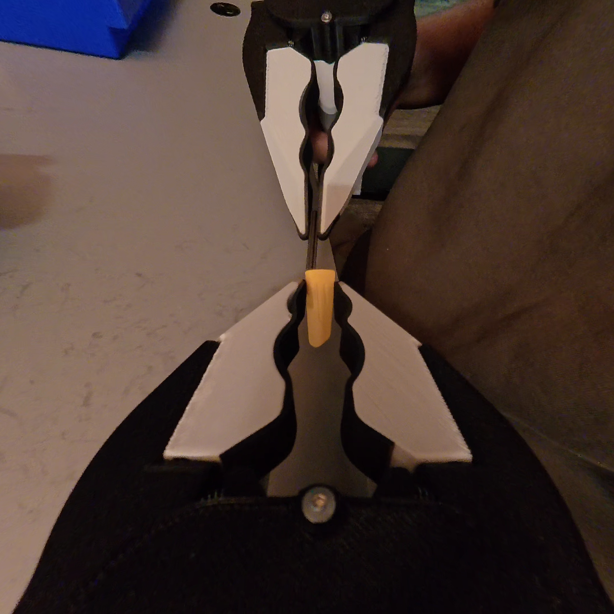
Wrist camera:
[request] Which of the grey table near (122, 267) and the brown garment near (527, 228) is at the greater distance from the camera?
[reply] The grey table is deeper.
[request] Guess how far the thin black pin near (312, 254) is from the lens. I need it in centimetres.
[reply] Roughly 15.5 cm from the viewpoint.
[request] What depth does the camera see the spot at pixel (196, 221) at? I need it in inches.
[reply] Around 8.5 in.
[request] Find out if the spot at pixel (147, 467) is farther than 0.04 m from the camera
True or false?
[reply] true
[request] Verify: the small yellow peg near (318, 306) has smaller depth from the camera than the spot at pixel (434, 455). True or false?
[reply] false
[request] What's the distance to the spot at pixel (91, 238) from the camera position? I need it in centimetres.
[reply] Approximately 20.0 cm.
